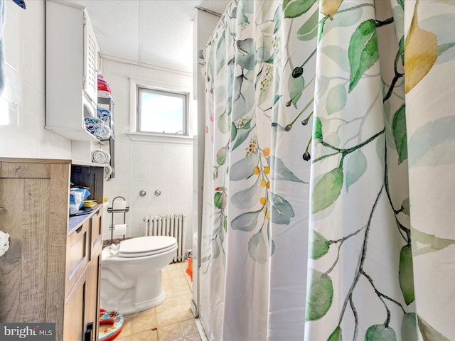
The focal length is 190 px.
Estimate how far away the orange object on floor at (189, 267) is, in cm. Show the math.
Opposite edges: (191, 256), (191, 281)
Actual span ≈ 26.4 cm
Span in pixels = 281 - 256 = 25 px
Depth = focal length · actual span / span in pixels = 190 · 26.4 / 25 = 200.6 cm
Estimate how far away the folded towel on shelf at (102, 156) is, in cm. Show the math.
Opposite edges: (91, 156), (110, 156)
Actual span ≈ 15.4 cm
Span in pixels = 110 - 91 = 19 px
Depth = focal length · actual span / span in pixels = 190 · 15.4 / 19 = 154.0 cm
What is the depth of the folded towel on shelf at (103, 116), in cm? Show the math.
Opposite edges: (98, 106), (109, 124)
Actual span ≈ 16.7 cm
Span in pixels = √((109 - 98)² + (124 - 106)²) = 21 px
Depth = focal length · actual span / span in pixels = 190 · 16.7 / 21 = 151.1 cm
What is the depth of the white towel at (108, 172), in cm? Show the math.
Opposite edges: (107, 164), (107, 179)
Actual span ≈ 13.6 cm
Span in pixels = 179 - 164 = 15 px
Depth = focal length · actual span / span in pixels = 190 · 13.6 / 15 = 172.3 cm
